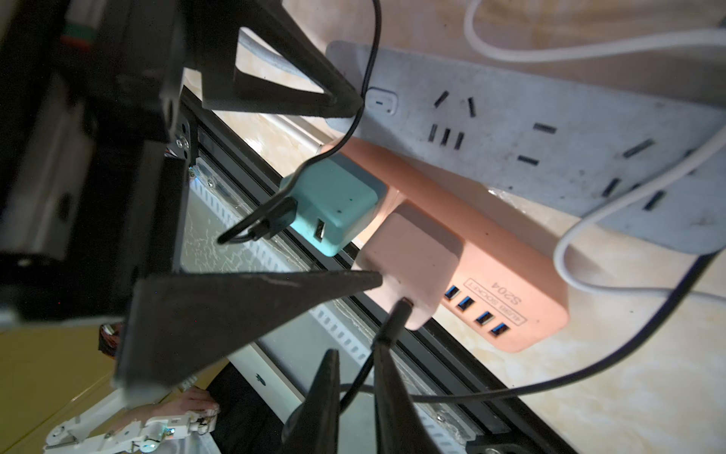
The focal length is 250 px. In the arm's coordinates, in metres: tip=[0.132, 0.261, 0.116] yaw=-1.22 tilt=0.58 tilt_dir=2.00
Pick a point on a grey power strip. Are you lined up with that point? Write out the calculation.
Grey power strip: pixel (549, 129)
Spot straight below the gripper: (377, 333)
Error right in the image ≈ 0.039 m
Error up in the image ≈ 0.072 m
Image right, in the arm's axes = (cos(yaw), sin(yaw)) = (cos(-1.22), sin(-1.22)) = (0.344, -0.939)
Image up, in the arm's axes = (-sin(yaw), cos(yaw)) = (0.939, 0.344)
Move = error right * image right + error up * image up = 0.039 * (0.344, -0.939) + 0.072 * (0.939, 0.344) = (0.081, -0.012) m
Target = tip + move = (0.132, 0.261) + (0.081, -0.012) = (0.213, 0.249) m
Distance to move = sqrt(0.081^2 + (-0.012)^2) = 0.082 m
Lined up (within 0.02 m)? 0.082 >= 0.02, so no
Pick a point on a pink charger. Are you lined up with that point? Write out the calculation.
Pink charger: pixel (412, 251)
Spot straight below the gripper: (377, 333)
Error right in the image ≈ 0.000 m
Error up in the image ≈ 0.021 m
Image right, in the arm's axes = (cos(yaw), sin(yaw)) = (cos(-1.22), sin(-1.22)) = (0.344, -0.939)
Image up, in the arm's axes = (-sin(yaw), cos(yaw)) = (0.939, 0.344)
Move = error right * image right + error up * image up = 0.000 * (0.344, -0.939) + 0.021 * (0.939, 0.344) = (0.020, 0.007) m
Target = tip + move = (0.132, 0.261) + (0.020, 0.007) = (0.152, 0.268) m
Distance to move = sqrt(0.020^2 + 0.007^2) = 0.021 m
Lined up (within 0.02 m)? 0.021 >= 0.02, so no
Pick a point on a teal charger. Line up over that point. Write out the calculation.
Teal charger: pixel (337, 200)
Spot straight below the gripper: (377, 333)
Error right in the image ≈ -0.037 m
Error up in the image ≈ 0.038 m
Image right, in the arm's axes = (cos(yaw), sin(yaw)) = (cos(-1.22), sin(-1.22)) = (0.344, -0.939)
Image up, in the arm's axes = (-sin(yaw), cos(yaw)) = (0.939, 0.344)
Move = error right * image right + error up * image up = -0.037 * (0.344, -0.939) + 0.038 * (0.939, 0.344) = (0.023, 0.048) m
Target = tip + move = (0.132, 0.261) + (0.023, 0.048) = (0.155, 0.309) m
Distance to move = sqrt(0.023^2 + 0.048^2) = 0.053 m
Already lined up (within 0.02 m)? 0.053 >= 0.02, so no
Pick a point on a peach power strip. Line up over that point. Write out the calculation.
Peach power strip: pixel (522, 291)
Spot straight below the gripper: (377, 333)
Error right in the image ≈ 0.050 m
Error up in the image ≈ -0.002 m
Image right, in the arm's axes = (cos(yaw), sin(yaw)) = (cos(-1.22), sin(-1.22)) = (0.344, -0.939)
Image up, in the arm's axes = (-sin(yaw), cos(yaw)) = (0.939, 0.344)
Move = error right * image right + error up * image up = 0.050 * (0.344, -0.939) + (-0.002) * (0.939, 0.344) = (0.015, -0.048) m
Target = tip + move = (0.132, 0.261) + (0.015, -0.048) = (0.147, 0.213) m
Distance to move = sqrt(0.015^2 + (-0.048)^2) = 0.050 m
Already lined up (within 0.02 m)? 0.050 >= 0.02, so no
